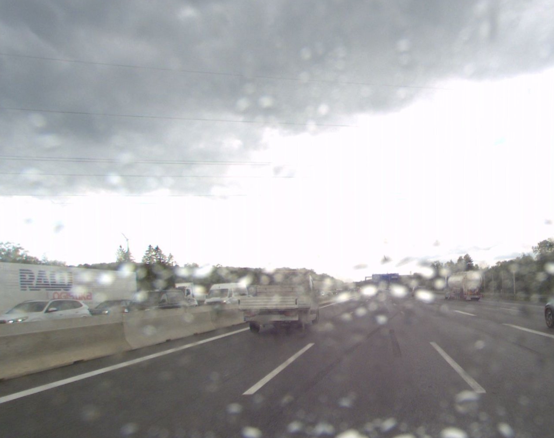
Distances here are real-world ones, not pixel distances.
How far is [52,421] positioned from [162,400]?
4.18 feet

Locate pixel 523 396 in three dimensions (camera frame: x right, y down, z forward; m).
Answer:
(3.35, 2.35, 4.99)

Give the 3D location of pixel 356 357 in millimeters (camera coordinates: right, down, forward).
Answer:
(1794, 3052, 9153)

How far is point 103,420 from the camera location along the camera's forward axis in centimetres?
558

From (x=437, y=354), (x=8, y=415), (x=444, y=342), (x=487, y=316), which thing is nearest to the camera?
(x=8, y=415)

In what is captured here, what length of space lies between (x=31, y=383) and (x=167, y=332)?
6.47 meters

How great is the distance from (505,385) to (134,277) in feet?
122

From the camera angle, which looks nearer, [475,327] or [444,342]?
[444,342]

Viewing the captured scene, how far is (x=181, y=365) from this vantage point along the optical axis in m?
9.31

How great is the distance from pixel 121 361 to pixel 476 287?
46613 mm

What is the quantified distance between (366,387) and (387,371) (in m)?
1.23

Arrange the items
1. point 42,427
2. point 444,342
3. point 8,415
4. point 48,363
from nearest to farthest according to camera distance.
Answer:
point 42,427, point 8,415, point 48,363, point 444,342

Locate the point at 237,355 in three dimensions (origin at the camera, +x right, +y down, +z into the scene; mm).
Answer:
(-925, 3304, 10575)

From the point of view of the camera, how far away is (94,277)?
3466 cm

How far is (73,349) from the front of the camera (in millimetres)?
10613

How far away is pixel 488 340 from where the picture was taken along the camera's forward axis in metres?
11.0

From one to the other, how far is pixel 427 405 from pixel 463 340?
7.10 meters

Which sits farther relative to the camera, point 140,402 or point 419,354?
point 419,354

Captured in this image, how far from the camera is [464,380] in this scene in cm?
635

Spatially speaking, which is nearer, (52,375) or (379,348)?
(52,375)

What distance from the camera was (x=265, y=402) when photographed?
5853 mm

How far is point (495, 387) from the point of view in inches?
225

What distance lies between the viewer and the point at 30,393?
7.53 meters
